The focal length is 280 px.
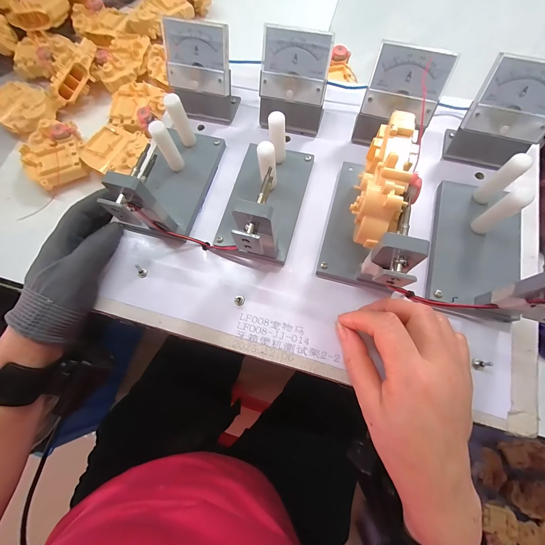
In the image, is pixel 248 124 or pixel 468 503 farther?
pixel 248 124

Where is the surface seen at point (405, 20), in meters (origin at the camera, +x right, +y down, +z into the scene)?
(0.220, -0.415, 0.457)

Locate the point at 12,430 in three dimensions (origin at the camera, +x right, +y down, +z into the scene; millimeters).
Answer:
(-222, 135, 237)

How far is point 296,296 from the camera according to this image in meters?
0.248

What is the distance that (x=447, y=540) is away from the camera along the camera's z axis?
169 mm

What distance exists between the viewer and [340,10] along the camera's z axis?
1.517 ft

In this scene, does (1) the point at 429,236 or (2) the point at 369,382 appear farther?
(1) the point at 429,236

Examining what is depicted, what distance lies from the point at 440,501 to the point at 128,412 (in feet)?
1.496

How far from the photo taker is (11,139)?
1.357 feet

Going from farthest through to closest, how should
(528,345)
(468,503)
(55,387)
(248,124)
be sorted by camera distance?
1. (248,124)
2. (55,387)
3. (528,345)
4. (468,503)

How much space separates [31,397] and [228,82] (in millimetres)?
347

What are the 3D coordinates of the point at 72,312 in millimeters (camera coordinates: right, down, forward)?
(-170, 34, 237)

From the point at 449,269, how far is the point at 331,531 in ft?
1.389

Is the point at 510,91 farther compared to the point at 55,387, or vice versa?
the point at 55,387

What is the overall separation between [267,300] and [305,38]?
23.4 centimetres

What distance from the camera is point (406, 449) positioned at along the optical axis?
0.559 ft

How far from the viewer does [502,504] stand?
63.4cm

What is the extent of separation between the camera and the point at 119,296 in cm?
25.4

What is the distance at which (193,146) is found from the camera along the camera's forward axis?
292 millimetres

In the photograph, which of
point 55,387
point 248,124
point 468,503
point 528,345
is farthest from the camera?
point 248,124

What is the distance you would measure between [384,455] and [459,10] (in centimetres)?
66.0

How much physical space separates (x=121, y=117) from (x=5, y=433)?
37.6cm

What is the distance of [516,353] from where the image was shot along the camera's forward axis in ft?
0.733
